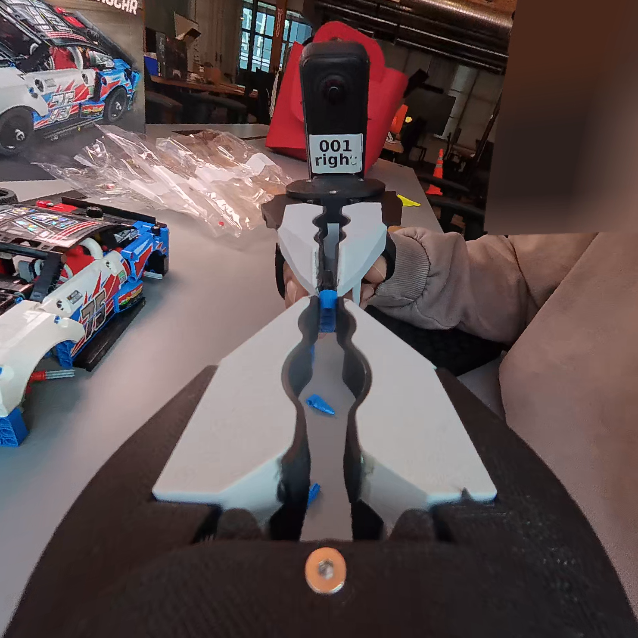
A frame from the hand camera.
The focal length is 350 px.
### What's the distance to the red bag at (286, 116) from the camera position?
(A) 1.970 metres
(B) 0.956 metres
(B)

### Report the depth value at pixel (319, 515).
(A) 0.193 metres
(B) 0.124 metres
(A)

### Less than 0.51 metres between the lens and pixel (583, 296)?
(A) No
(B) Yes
(B)

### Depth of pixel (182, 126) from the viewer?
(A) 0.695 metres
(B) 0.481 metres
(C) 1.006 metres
(C)

